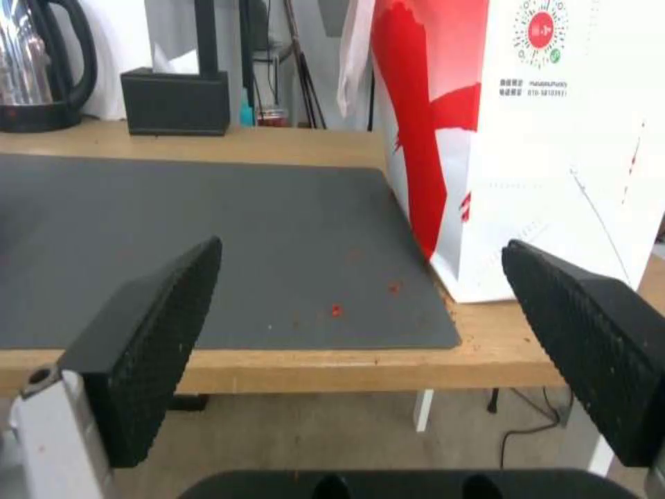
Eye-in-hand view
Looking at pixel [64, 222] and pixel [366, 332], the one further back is pixel [64, 222].
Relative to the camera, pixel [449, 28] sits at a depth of 0.26m.
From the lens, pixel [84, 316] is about 0.30m away.
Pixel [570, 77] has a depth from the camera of 0.25m.
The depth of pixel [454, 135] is 0.28m.
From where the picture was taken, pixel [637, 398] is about 0.07m away.
